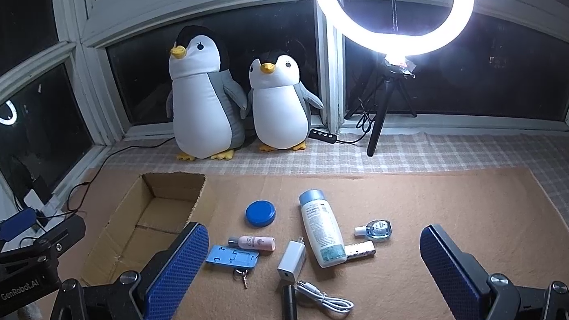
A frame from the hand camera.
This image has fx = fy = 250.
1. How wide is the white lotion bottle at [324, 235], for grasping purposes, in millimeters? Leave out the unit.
46
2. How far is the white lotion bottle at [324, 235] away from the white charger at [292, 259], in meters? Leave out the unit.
0.06
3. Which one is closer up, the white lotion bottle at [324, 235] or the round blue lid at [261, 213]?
white lotion bottle
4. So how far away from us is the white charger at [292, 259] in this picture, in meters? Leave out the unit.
0.31
